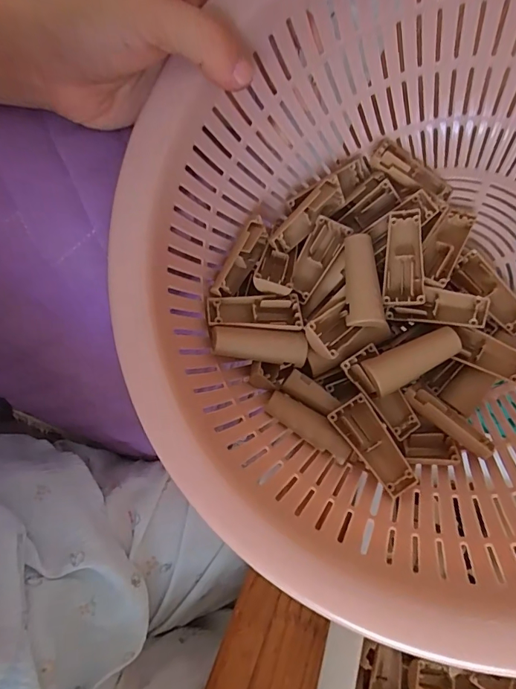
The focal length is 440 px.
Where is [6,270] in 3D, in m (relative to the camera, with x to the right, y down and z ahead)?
(-0.136, -0.040, 0.238)

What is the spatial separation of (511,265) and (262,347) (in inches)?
5.79

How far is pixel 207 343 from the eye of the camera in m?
0.225

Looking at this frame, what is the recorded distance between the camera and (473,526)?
19.5cm

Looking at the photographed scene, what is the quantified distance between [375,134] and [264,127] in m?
0.067

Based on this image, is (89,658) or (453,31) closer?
(453,31)

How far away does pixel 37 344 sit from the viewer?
290mm

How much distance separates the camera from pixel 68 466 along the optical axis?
392 mm

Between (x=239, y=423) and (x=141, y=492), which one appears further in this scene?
(x=141, y=492)

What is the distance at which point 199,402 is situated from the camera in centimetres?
20.1

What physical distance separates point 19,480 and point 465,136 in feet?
1.359

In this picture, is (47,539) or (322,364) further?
(47,539)

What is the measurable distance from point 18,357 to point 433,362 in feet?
0.917

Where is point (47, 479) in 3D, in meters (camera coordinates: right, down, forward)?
(-0.181, 0.116, 0.379)

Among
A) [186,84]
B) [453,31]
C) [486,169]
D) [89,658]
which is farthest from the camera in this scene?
[89,658]

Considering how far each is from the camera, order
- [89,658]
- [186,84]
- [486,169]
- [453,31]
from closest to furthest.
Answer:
1. [186,84]
2. [453,31]
3. [486,169]
4. [89,658]

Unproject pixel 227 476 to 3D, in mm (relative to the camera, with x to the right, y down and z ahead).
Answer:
(-13, 55, 184)

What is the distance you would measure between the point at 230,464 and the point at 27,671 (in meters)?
0.247

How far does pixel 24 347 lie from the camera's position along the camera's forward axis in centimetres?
30.2

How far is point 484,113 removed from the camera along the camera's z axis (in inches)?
9.21

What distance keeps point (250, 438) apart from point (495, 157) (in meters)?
0.203

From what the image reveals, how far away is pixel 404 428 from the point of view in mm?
227

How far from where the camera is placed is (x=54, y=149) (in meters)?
0.222
